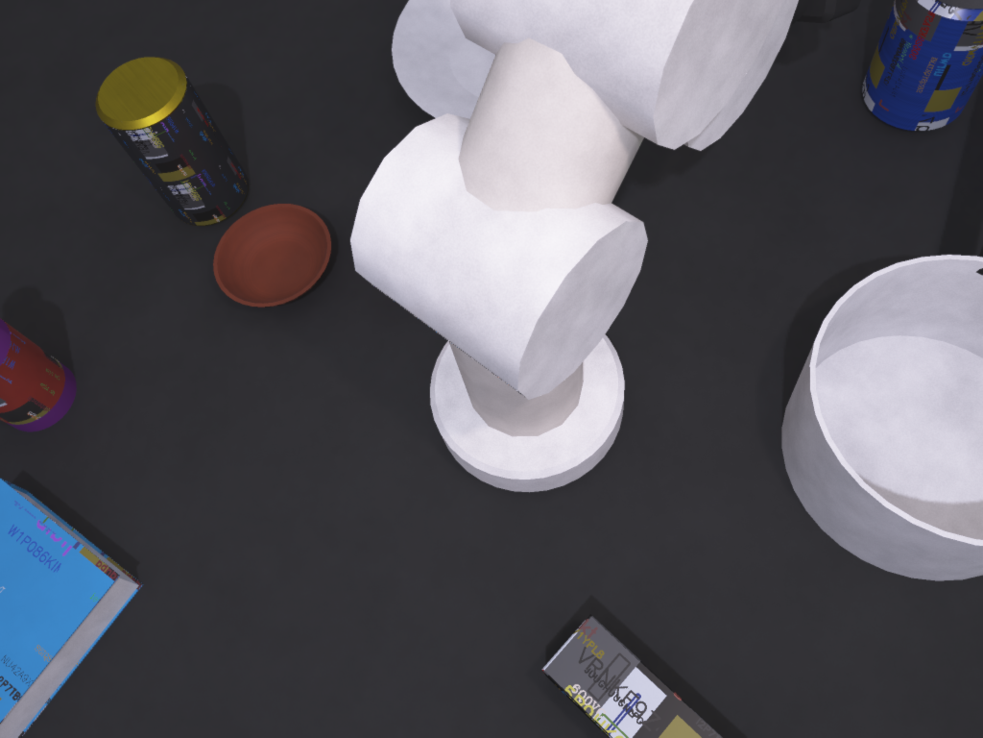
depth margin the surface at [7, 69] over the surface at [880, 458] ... 25.6 centimetres
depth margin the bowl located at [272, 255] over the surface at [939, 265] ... 16.5 centimetres
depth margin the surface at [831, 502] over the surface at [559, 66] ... 14.6 centimetres
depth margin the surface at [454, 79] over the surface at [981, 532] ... 20.3 centimetres
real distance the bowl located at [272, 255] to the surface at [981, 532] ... 52.3 centimetres
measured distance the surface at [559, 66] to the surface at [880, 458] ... 34.3 centimetres
